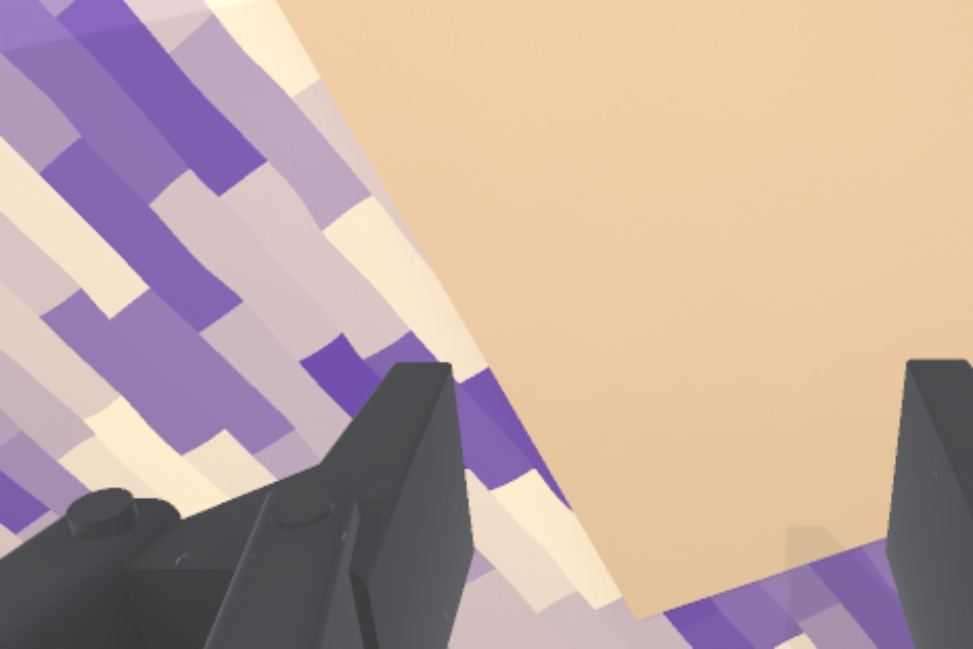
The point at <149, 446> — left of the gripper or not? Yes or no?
yes

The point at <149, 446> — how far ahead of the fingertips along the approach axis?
2.1in

